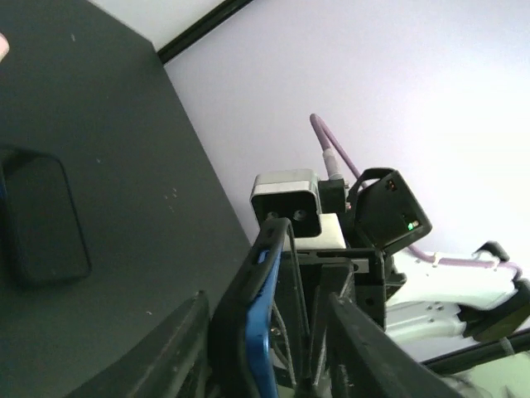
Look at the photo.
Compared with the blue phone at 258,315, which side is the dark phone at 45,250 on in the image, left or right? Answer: left
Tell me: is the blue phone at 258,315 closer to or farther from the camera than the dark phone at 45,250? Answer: closer
